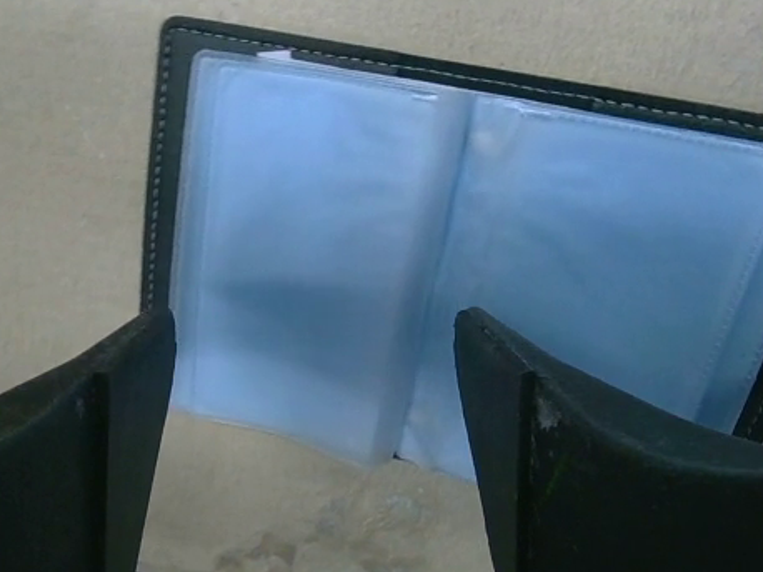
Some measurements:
In this image, how far are the gripper's fingertips from the card holder located at [325, 245]? Roughly is fine. Tell me briefly.
The card holder located at [325, 245] sits 0.02 m from the gripper's fingertips.

